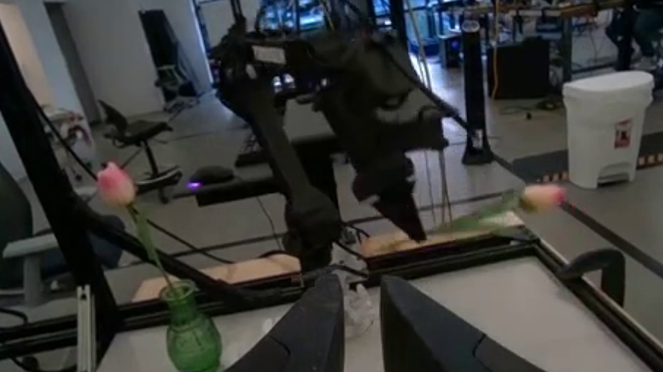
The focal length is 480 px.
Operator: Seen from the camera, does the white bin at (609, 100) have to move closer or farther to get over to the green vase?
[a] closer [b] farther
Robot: [a] closer
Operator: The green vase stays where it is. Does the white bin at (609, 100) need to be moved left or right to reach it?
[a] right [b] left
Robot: [b] left
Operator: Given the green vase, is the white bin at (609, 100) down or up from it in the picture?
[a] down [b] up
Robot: [b] up
